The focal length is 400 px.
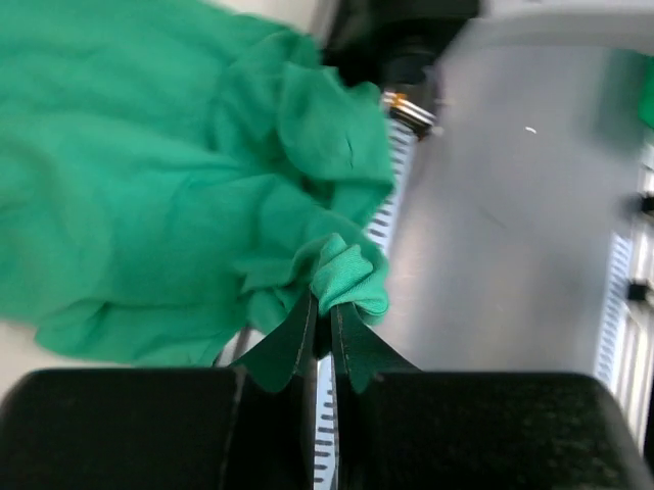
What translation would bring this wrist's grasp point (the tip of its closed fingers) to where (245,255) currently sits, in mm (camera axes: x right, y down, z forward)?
(-59, -14, 143)

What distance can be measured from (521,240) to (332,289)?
1.310 ft

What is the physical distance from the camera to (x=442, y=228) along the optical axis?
16.39 inches

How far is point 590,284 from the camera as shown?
511 mm

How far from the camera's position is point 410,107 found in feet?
1.324

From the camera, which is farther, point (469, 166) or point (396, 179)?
point (469, 166)

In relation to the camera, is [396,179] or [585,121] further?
[585,121]

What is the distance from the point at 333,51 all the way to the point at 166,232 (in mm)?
190

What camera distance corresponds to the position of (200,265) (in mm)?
287

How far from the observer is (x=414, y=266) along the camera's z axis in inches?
15.77

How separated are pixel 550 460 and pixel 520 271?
476 millimetres

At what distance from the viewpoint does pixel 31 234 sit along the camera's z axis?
241 mm

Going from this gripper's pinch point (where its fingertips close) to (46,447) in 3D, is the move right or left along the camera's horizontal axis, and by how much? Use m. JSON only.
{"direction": "left", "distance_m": 0.020}

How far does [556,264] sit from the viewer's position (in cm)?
48.5

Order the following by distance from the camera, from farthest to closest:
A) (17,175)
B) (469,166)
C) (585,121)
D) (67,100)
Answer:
(585,121) > (469,166) > (67,100) > (17,175)

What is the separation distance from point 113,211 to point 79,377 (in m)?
0.261

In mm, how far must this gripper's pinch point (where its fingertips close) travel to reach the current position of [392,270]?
249

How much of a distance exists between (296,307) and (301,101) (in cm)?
20.1

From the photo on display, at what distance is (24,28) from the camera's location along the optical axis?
251mm

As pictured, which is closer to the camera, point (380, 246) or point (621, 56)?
point (380, 246)

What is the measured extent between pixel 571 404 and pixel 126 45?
0.340 metres

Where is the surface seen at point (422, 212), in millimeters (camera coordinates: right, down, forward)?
(94, -39, 407)

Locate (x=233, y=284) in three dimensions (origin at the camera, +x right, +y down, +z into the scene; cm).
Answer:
(-7.1, 2.4, 29.5)

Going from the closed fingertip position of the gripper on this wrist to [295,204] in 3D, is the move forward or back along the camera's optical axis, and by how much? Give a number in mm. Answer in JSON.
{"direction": "forward", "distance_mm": 133}

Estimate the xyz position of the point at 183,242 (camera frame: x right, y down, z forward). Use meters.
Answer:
(-0.103, -0.006, 0.283)

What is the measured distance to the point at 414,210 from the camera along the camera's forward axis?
0.403 metres

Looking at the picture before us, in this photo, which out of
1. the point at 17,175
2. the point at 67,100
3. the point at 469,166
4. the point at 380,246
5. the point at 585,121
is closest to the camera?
the point at 17,175
